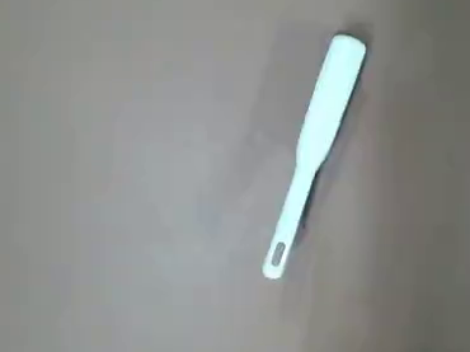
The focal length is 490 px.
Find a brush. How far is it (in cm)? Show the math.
Position in the image: (309, 151)
Endpoints: (266, 277), (353, 36)
Size in the image = √((353 - 266)² + (277 - 36)²) = 256 px
Physical size ≈ 27.7 cm
Depth = focal length × physical size / size in the image = 490 × 27.7 / 256 = 53.0 cm
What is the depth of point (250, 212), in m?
0.618
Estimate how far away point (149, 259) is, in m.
0.634
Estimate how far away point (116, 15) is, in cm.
56.8
